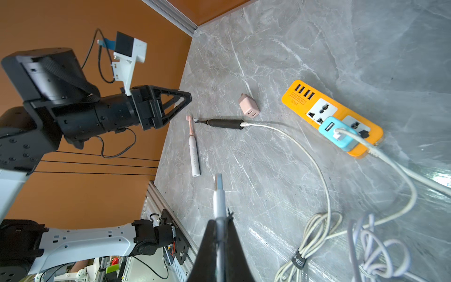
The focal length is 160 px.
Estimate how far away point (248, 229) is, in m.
0.360
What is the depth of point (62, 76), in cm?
20.5
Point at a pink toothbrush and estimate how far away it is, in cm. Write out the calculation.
Position in the image: (194, 151)
Opposite edges: (189, 115), (196, 176)
Span in the image = √((196 - 189)² + (176 - 115)²) = 61 px
Physical span ≈ 22.1 cm
Distance from the camera = focal length × physical span / span in the image = 160 × 22.1 / 61 = 58.0 cm
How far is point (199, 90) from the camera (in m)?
0.608
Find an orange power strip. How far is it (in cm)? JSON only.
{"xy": [300, 97], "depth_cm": 29.5}
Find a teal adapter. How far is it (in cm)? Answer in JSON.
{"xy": [327, 128], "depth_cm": 21.6}
